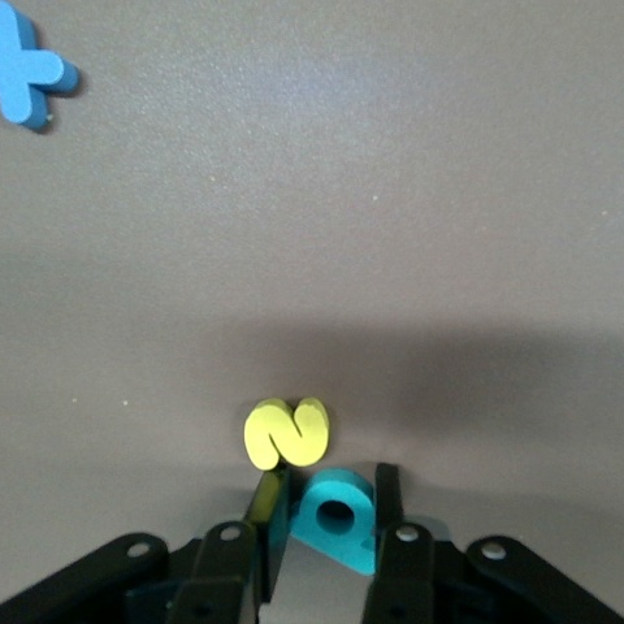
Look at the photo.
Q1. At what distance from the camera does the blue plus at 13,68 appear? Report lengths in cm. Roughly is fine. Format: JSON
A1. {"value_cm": 13}

